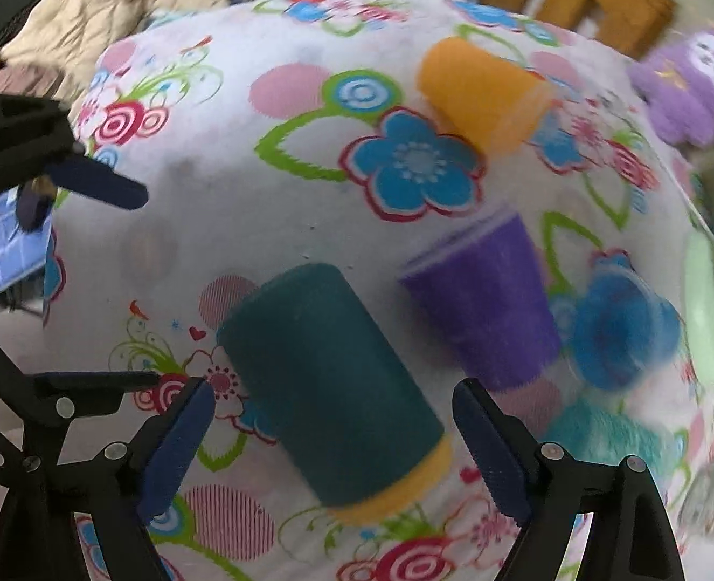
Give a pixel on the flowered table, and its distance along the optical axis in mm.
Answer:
(239, 225), 183 mm

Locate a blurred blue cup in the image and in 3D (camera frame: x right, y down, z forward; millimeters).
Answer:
(616,333), at (182, 29, 177)

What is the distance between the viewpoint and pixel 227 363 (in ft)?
0.558

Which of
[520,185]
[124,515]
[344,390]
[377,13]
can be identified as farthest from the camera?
[377,13]

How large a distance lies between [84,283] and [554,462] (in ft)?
0.861

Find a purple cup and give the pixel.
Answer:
[487,295]

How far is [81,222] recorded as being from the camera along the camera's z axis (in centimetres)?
17.6

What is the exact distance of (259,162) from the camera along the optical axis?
19.1cm

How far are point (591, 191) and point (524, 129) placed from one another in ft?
0.298

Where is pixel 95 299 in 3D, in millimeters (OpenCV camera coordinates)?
(-172, 6, 169)

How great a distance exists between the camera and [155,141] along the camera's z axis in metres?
0.190

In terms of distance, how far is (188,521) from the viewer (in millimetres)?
151

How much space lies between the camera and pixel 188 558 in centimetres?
14.5

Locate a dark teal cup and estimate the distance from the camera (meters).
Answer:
[331, 387], 0.124 meters

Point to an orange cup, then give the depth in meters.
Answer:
(484,90), 0.152 meters

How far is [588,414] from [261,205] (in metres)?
0.226

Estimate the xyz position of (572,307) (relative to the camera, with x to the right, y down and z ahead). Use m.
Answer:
(0.145, 0.011, 0.189)

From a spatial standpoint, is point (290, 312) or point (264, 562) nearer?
point (290, 312)

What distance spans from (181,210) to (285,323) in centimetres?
11.7

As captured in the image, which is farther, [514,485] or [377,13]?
[377,13]

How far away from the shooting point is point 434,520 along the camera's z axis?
0.162 meters

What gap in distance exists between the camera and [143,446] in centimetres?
6.5
